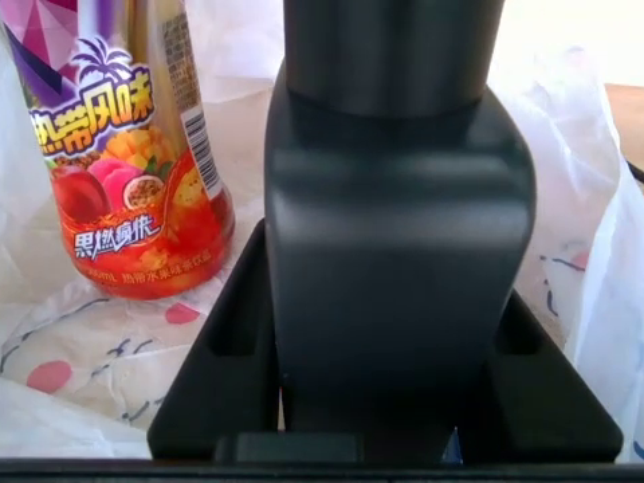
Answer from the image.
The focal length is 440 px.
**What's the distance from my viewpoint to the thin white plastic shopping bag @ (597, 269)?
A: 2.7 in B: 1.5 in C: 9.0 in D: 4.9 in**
D

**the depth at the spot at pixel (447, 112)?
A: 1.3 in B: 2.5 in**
B

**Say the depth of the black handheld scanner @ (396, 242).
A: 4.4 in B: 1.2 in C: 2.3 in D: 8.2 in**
C

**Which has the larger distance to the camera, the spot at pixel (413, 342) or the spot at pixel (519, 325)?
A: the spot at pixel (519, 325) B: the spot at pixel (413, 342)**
A

